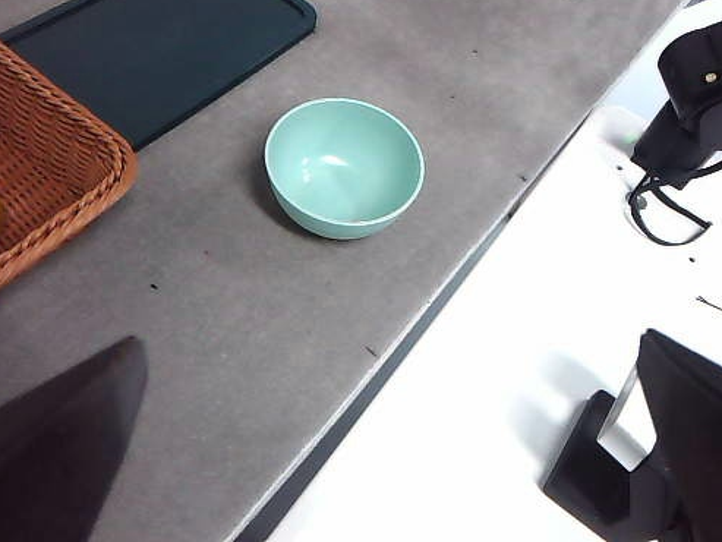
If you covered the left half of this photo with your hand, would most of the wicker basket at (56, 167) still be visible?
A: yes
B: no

B: no

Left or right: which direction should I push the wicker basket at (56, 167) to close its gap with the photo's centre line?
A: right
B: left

A: right

